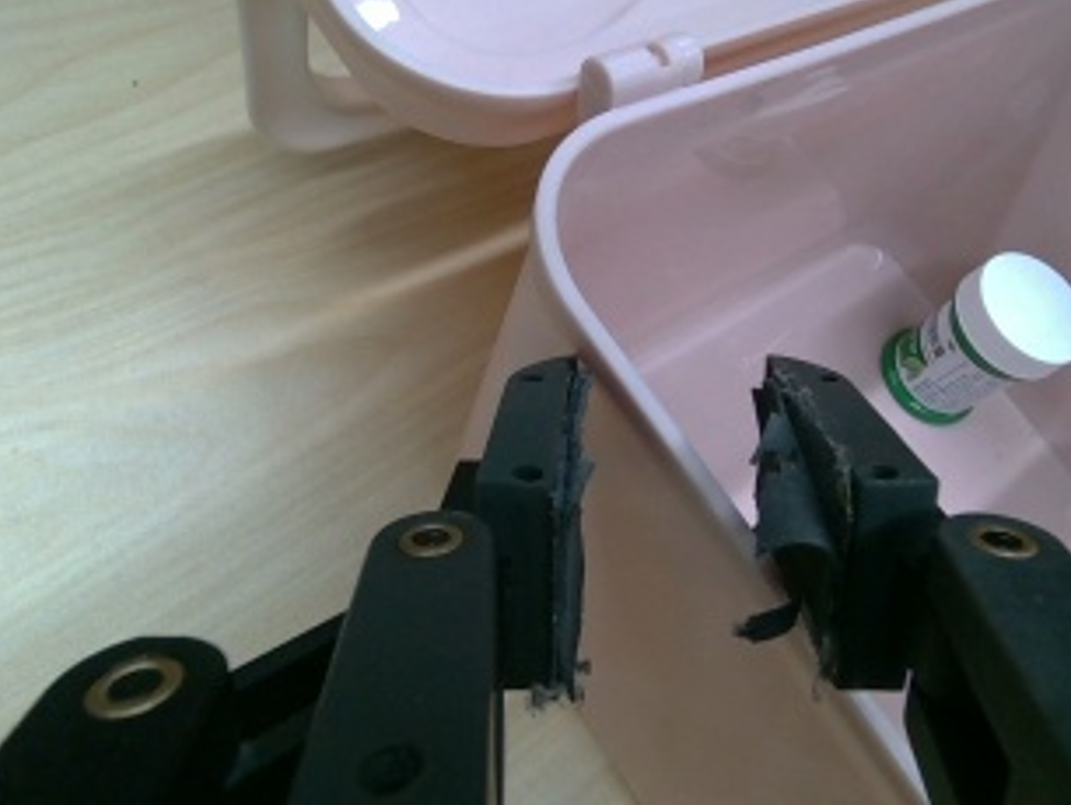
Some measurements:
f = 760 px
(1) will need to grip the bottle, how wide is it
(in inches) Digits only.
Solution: 1.3
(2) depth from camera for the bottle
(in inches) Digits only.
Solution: 9.0
